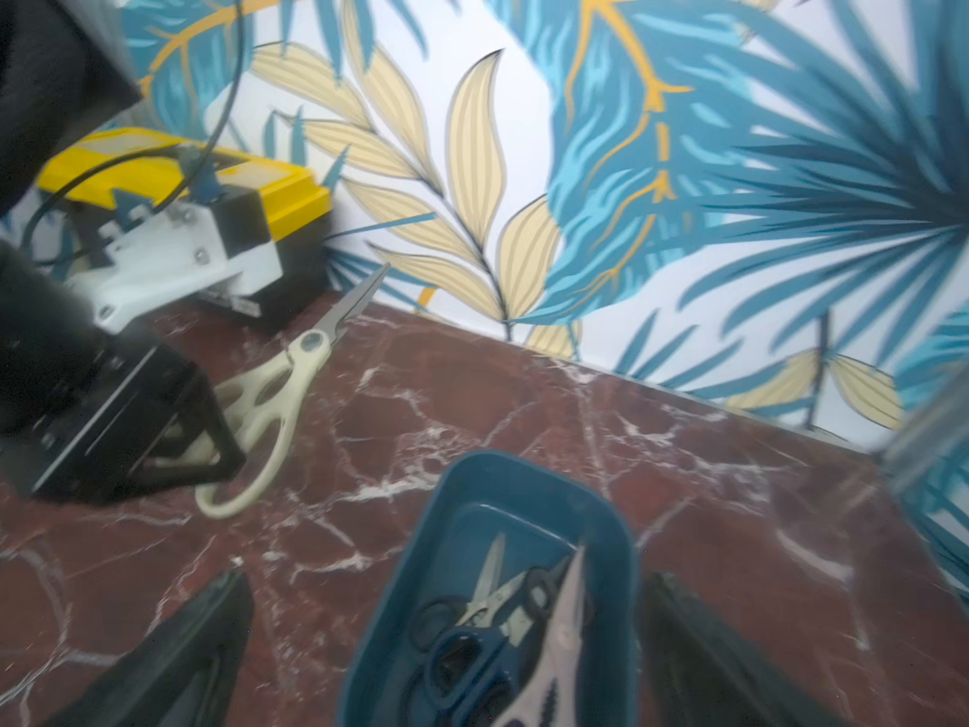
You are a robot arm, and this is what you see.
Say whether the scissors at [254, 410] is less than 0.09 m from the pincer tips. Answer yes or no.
No
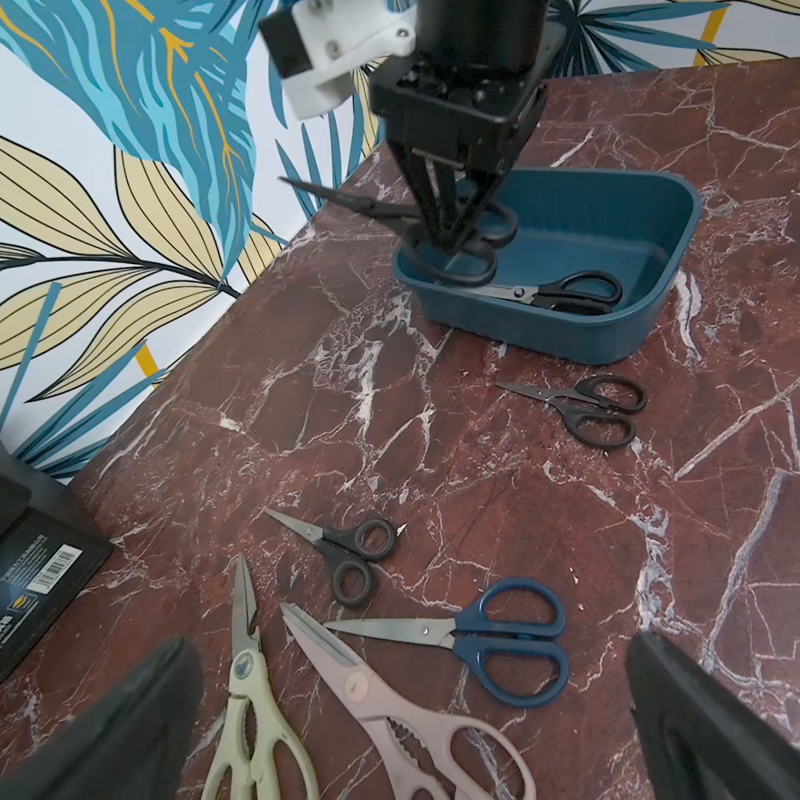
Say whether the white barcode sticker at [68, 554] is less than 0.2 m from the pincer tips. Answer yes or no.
No
